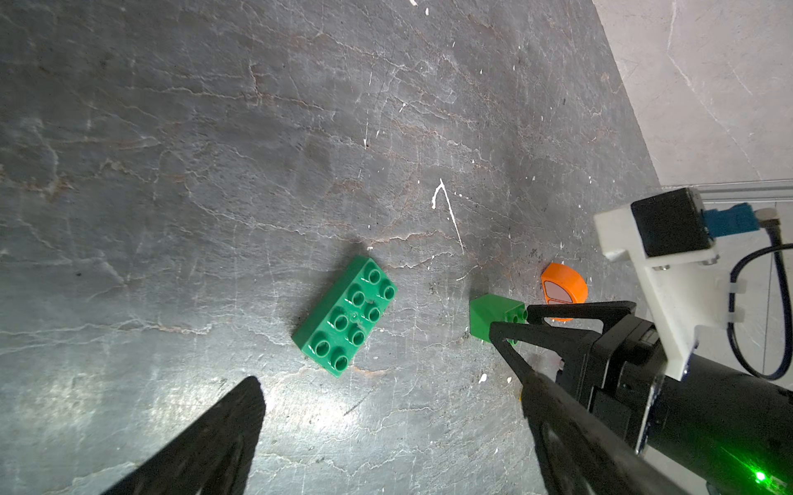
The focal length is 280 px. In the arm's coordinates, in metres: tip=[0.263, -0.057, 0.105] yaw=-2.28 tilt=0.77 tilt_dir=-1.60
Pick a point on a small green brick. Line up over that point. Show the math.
Small green brick: at (331, 334)
Going straight down, the gripper lands at: (314, 331)
Offset right in the image ~ 0.010 m
Offset up in the image ~ -0.003 m
Image right, in the arm's axes = (cos(yaw), sin(yaw)) = (cos(-2.28), sin(-2.28)) = (-0.651, -0.759)
Image up, in the arm's axes = (-sin(yaw), cos(yaw)) = (0.759, -0.651)
Move = offset right * image right + offset up * image up = 0.010 * (-0.651, -0.759) + (-0.003) * (0.759, -0.651) = (-0.009, -0.006) m
Goal = tip + move = (0.263, -0.057) + (-0.009, -0.006) = (0.254, -0.063) m
Length of the move = sqrt((-0.009)**2 + (-0.006)**2) = 0.011 m
Lined up before the move (within 0.02 m)? 0.011 < 0.02, so yes
